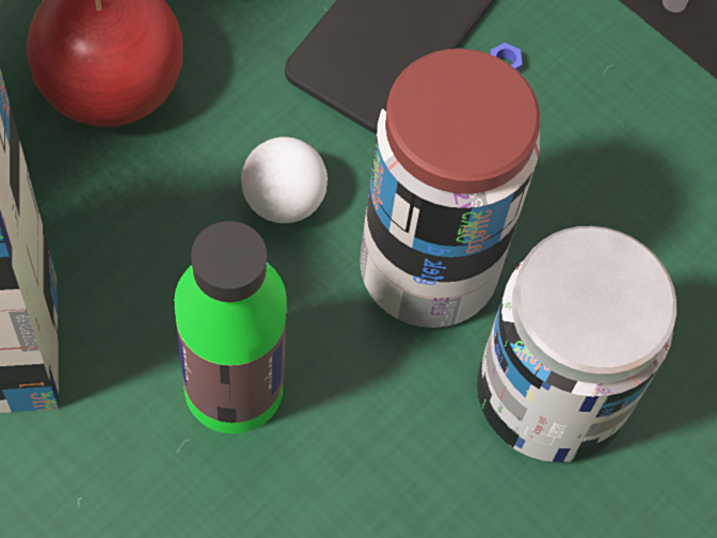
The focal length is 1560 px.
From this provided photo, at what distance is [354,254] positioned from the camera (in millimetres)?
785

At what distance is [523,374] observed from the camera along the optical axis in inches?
26.43

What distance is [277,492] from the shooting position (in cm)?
72.9

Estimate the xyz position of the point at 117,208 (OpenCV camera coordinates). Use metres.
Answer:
(-0.122, -0.030, 0.789)

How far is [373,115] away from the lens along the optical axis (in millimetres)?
811

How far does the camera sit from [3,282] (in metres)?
0.612

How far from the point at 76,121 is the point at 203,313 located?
0.212 metres

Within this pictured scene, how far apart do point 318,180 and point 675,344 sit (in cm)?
19.4

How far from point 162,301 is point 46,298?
2.79 inches

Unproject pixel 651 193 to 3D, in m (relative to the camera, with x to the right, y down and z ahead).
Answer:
(0.152, -0.039, 0.810)

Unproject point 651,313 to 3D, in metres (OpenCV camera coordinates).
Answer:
(0.123, 0.019, 0.656)

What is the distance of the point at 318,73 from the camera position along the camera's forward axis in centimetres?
82.1

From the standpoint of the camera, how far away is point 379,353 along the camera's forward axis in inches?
30.02

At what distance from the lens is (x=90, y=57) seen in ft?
2.460

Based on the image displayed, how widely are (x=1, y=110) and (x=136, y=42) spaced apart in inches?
6.67

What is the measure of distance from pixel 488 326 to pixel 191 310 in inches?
7.30

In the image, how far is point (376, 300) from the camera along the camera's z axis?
766mm

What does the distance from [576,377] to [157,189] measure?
255mm
